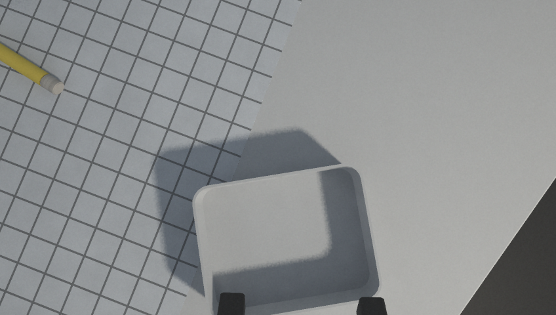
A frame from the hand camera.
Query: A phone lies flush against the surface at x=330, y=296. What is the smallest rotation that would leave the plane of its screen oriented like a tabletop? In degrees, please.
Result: 89
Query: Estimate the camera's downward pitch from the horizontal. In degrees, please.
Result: 85
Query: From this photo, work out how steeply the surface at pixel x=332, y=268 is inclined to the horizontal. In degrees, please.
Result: 0
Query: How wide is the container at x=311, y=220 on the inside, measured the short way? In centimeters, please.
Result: 9.7
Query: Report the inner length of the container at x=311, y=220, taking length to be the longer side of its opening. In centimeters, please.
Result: 12.4
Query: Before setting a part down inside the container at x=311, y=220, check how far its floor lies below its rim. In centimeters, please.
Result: 3.0
